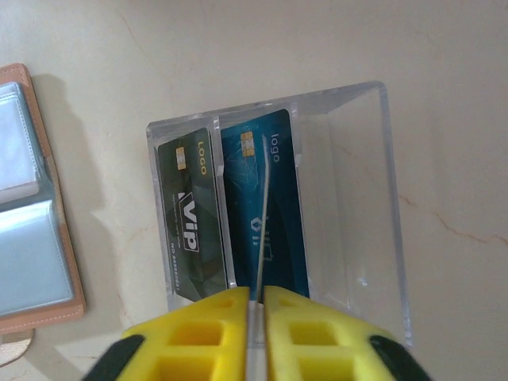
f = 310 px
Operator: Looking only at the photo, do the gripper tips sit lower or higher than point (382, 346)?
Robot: Higher.
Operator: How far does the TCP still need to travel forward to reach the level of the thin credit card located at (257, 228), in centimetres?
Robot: 5.0 centimetres.
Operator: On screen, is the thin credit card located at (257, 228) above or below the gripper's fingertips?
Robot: Above.
